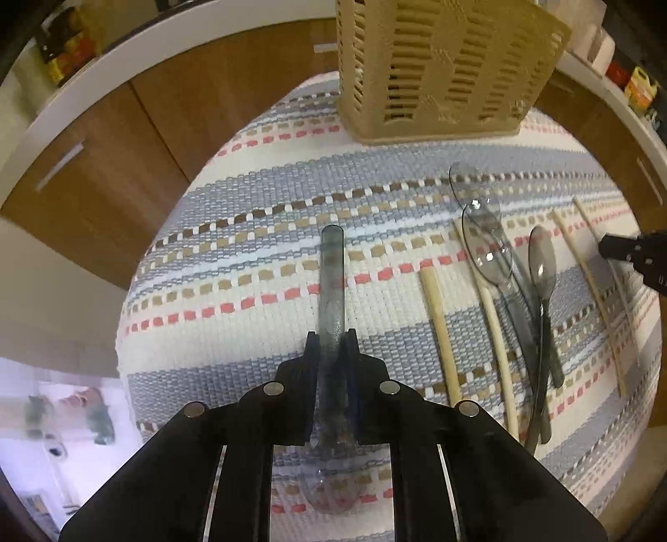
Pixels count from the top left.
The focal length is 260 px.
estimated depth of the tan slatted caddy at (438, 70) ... 11.2cm.
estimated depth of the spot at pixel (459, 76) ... 11.5cm.
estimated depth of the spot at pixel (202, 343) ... 13.1cm.
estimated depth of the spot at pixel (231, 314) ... 13.6cm.
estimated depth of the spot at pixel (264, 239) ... 15.0cm.
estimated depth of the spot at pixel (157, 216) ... 40.0cm.
